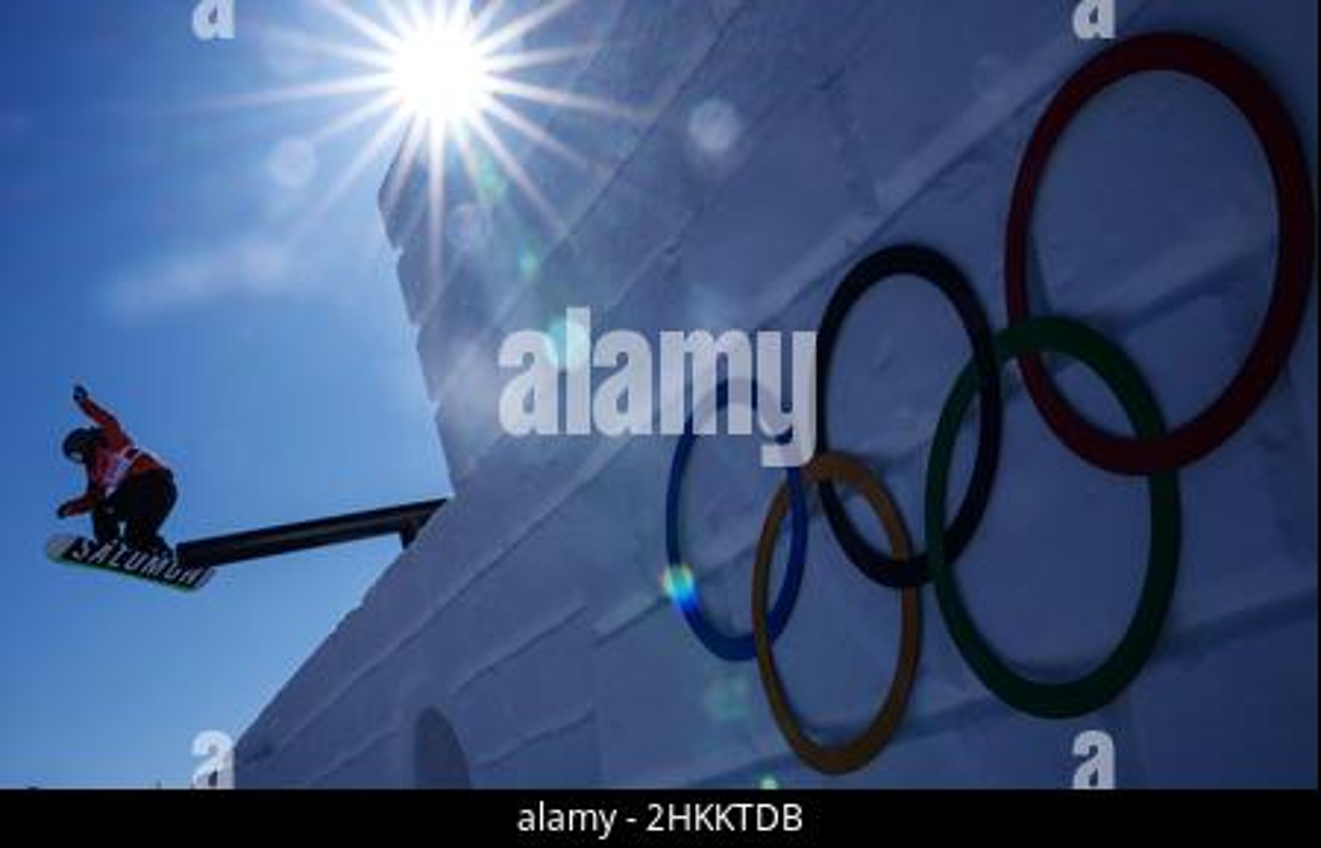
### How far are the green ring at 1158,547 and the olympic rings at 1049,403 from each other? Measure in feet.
1.9 feet.

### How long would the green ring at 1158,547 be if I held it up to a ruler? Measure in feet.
3.8 feet.

